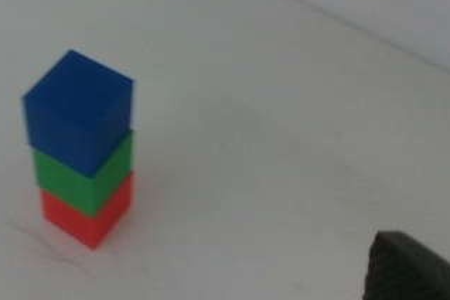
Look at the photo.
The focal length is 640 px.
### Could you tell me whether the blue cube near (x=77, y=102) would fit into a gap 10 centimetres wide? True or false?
True

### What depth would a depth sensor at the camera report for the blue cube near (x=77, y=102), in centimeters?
I'd say 38.8 centimetres.

